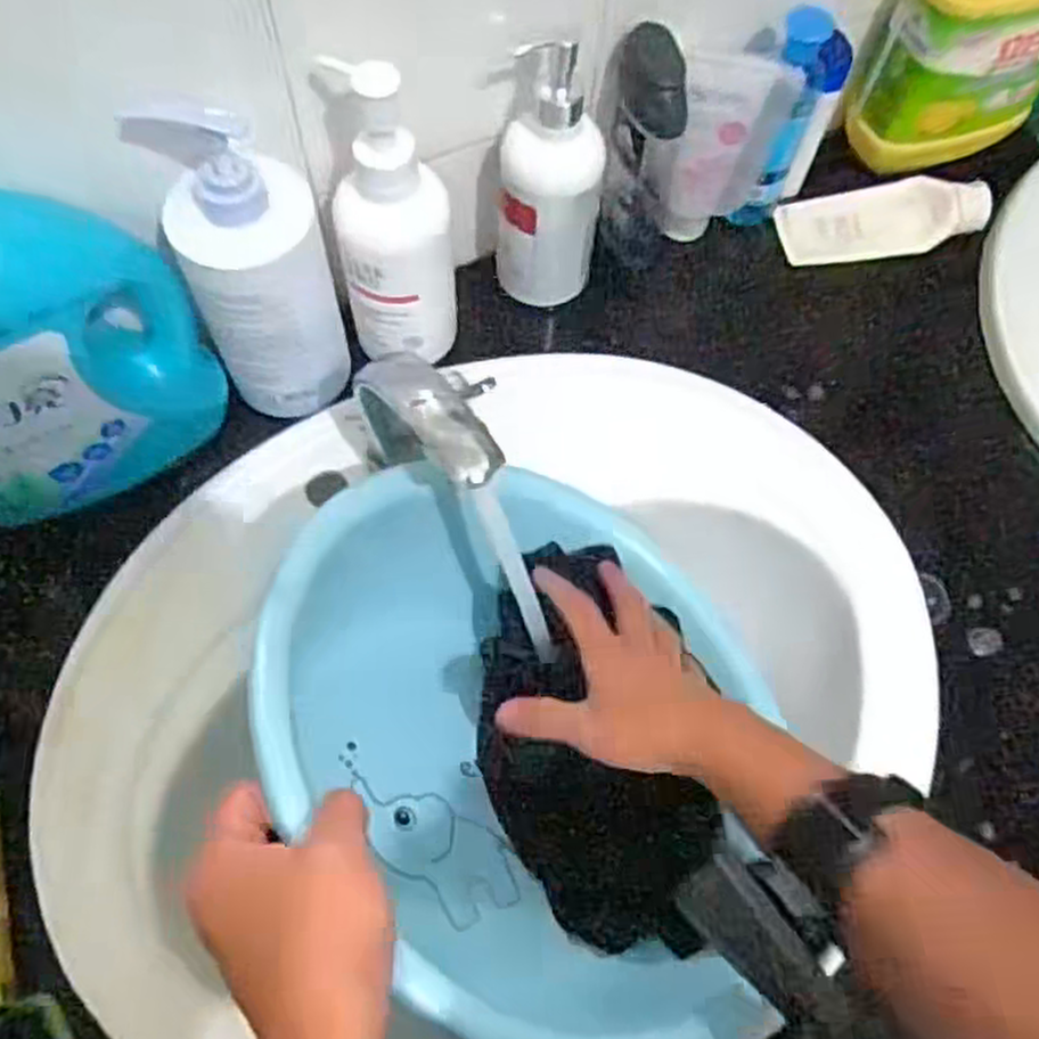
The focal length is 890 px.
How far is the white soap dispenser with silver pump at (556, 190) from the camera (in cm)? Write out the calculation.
Endpoints: (558, 40), (545, 308)
Real span ≈ 17.3 cm
Span in the image = √((558 − 545)² + (308 − 40)²) = 268 px
Depth = focal length × real span ÷ span in the image = 890 × 17.3 ÷ 268 = 57.5 cm
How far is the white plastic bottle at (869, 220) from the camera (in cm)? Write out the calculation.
Endpoints: (780, 245), (993, 199)
Real span ≈ 16.9 cm
Span in the image = √((993 − 780)² + (245 − 199)²) = 218 px
Depth = focal length × real span ÷ span in the image = 890 × 16.9 ÷ 218 = 69.0 cm
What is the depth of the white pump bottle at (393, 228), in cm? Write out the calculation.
Endpoints: (374, 60), (407, 353)
Real span ≈ 17.7 cm
Span in the image = √((407 − 374)² + (353 − 60)²) = 295 px
Depth = focal length × real span ÷ span in the image = 890 × 17.7 ÷ 295 = 53.4 cm
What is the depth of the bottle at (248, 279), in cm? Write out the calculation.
Endpoints: (182, 102), (316, 413)
Real span ≈ 20.0 cm
Span in the image = √((316 − 182)² + (413 − 102)²) = 339 px
Depth = focal length × real span ÷ span in the image = 890 × 20.0 ÷ 339 = 52.5 cm
